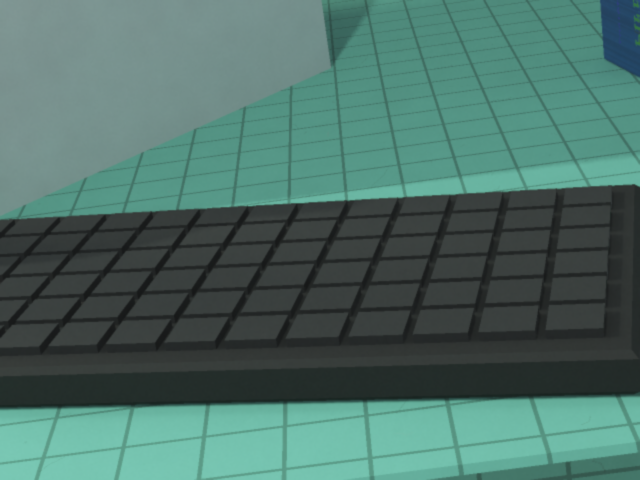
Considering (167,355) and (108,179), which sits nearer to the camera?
(167,355)

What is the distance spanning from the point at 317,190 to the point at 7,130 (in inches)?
5.40

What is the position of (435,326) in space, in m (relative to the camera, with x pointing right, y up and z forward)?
(0.033, -0.025, 0.408)

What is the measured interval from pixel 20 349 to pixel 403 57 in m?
0.369

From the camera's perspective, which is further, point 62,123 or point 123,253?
point 62,123

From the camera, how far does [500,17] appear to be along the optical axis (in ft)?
2.635

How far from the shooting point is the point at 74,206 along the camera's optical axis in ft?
1.981

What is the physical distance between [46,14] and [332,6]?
12.30 inches

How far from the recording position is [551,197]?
0.489 meters

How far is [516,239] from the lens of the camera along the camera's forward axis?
0.459 metres

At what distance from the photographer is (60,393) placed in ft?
1.405

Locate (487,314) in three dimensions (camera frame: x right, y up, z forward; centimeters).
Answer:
(4.9, -2.2, 41.1)

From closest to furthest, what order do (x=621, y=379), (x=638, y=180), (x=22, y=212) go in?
(x=621, y=379) → (x=638, y=180) → (x=22, y=212)

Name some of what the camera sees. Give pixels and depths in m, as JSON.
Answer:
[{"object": "keyboard", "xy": [326, 301], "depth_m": 0.435}]

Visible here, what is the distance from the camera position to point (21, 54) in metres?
0.602

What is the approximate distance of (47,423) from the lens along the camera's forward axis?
0.423m

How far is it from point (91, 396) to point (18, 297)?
0.064 metres

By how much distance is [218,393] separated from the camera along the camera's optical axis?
41.6 centimetres
